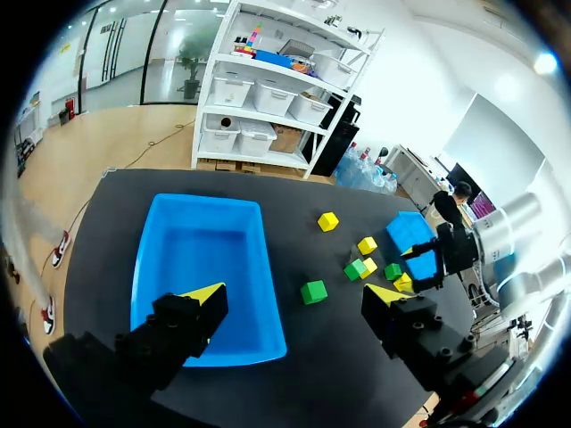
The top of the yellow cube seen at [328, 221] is 29 mm above the tabletop.
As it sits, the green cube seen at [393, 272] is 30 mm tall.
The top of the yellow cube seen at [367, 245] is 29 mm above the tabletop.
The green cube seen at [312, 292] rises 26 mm from the tabletop.
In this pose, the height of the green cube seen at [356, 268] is 29 mm.
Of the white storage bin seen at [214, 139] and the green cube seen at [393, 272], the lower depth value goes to the green cube.
